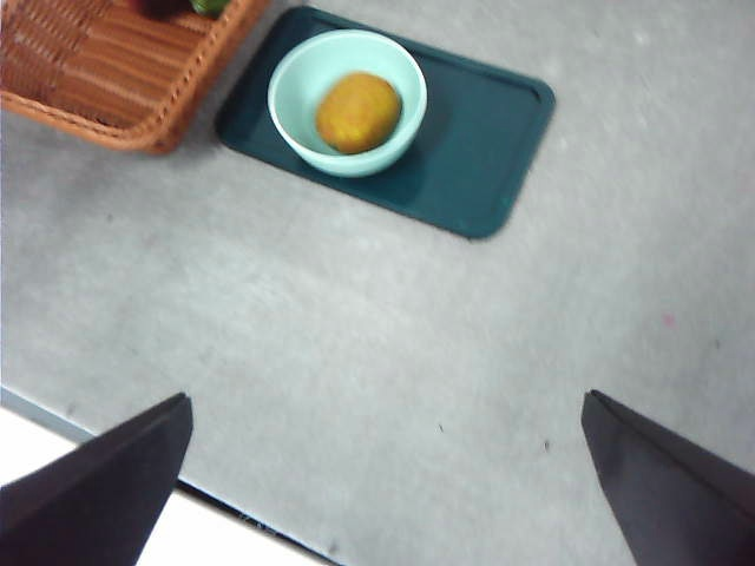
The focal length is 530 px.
Input: Tell me how wide the bowl is. (Unit: millimetres)
Output: 122 mm.
Input: Looking at this photo, what's the depth of the bowl, in millimetres?
Output: 429 mm.
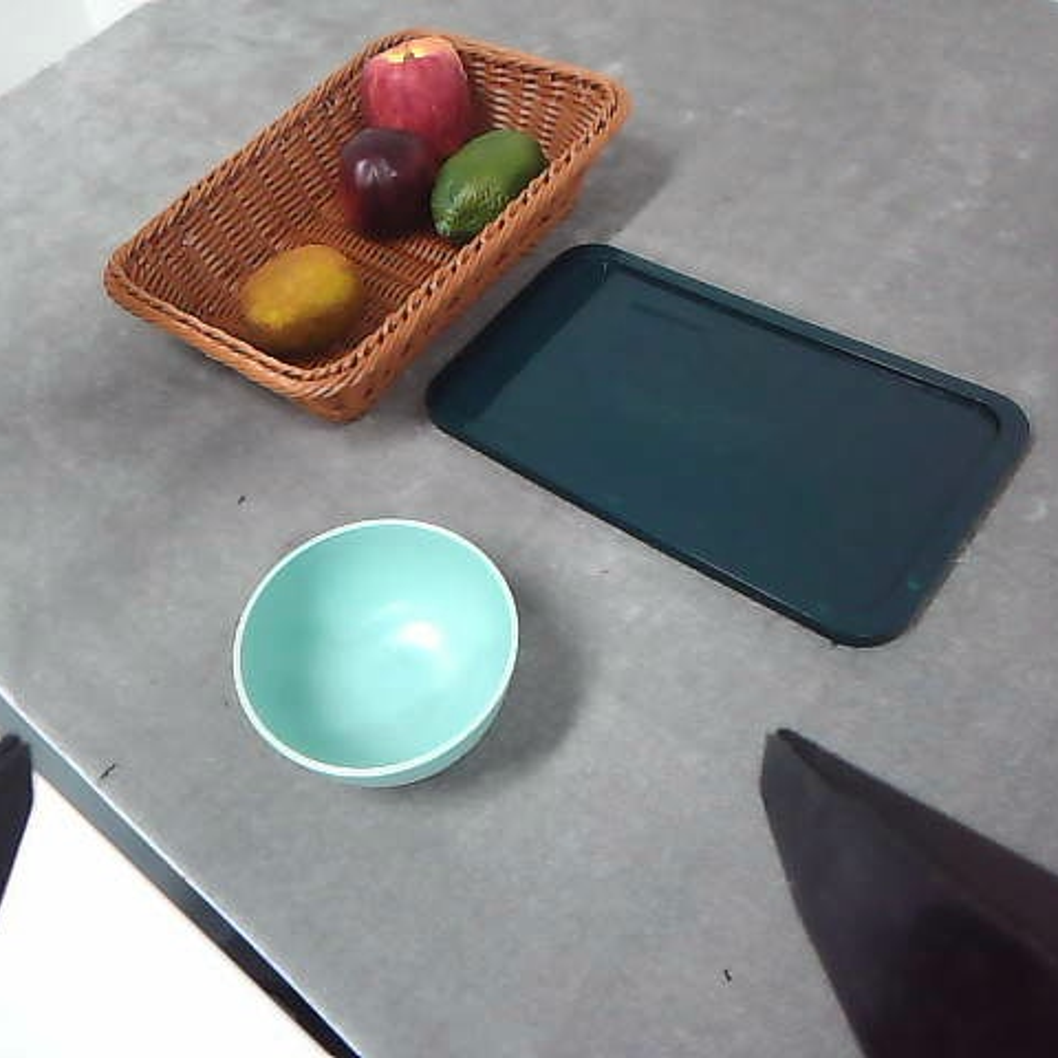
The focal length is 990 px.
Input: Looking at this photo, what's the depth of the teal bowl, in millimetres?
Output: 463 mm.
